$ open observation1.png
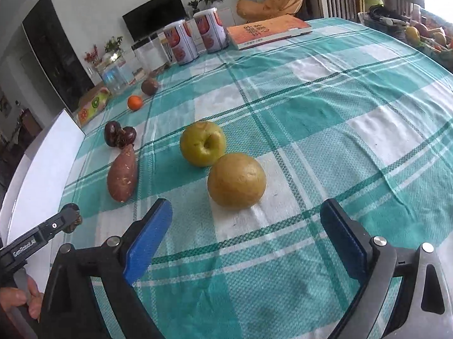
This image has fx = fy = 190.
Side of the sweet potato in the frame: left.
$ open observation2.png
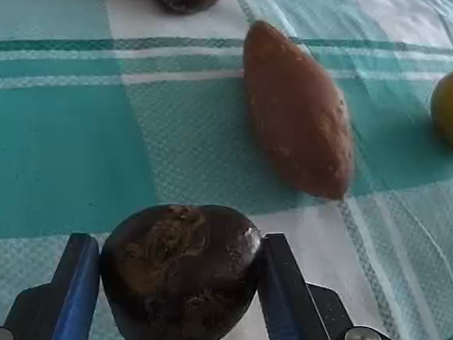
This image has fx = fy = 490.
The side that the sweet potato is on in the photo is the right.
